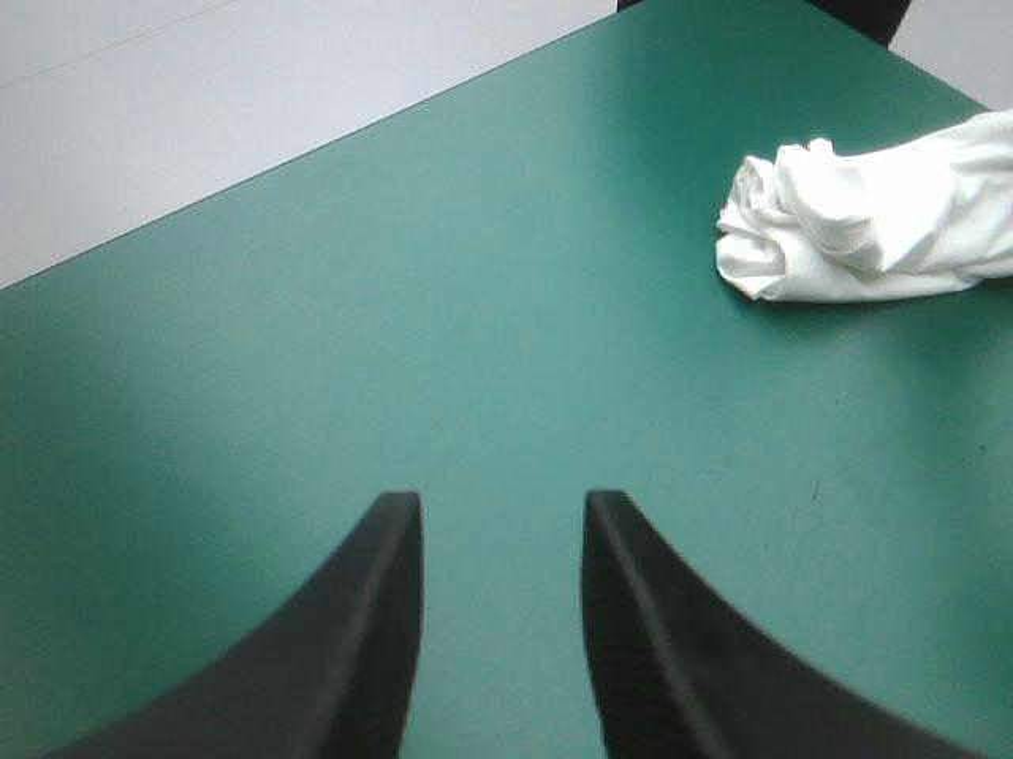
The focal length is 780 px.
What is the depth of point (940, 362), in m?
0.59
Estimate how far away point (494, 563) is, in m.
0.51
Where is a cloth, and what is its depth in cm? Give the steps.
Pixel: (909, 220)
Edge pixels: (860, 155), (878, 299)
Span in pixels = √((878 - 860)² + (299 - 155)²) = 145 px
Physical span ≈ 11.7 cm
Depth = focal length · physical span / span in pixels = 780 · 11.7 / 145 = 62.9 cm
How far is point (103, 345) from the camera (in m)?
0.62
